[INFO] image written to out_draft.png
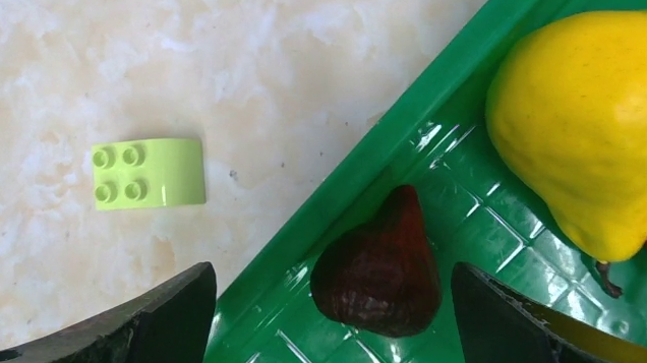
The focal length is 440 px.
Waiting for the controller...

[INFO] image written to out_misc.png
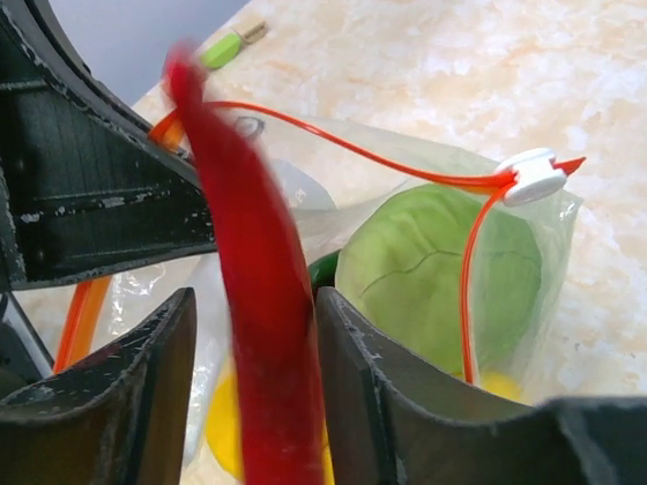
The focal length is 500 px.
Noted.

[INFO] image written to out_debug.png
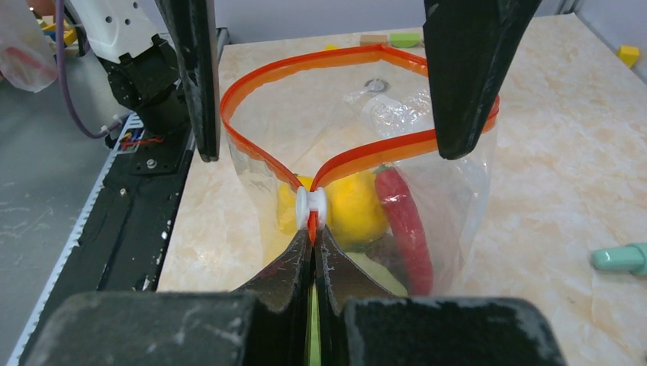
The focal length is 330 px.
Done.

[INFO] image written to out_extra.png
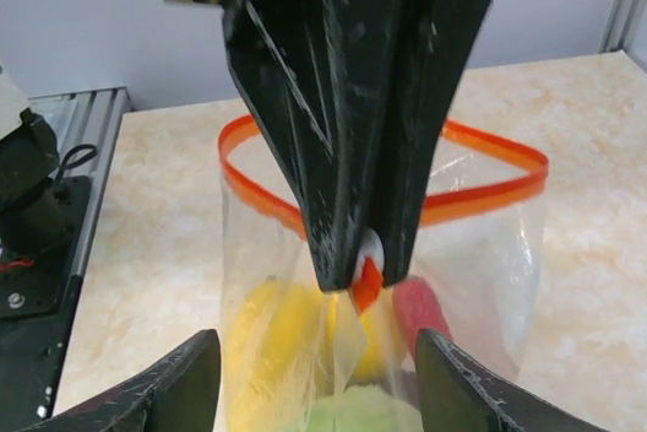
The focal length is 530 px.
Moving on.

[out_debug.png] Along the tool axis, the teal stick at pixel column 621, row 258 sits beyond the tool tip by 7.3cm.
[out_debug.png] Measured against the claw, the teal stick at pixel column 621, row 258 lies right.
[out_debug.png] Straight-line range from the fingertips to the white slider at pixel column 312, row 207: 2.7cm.
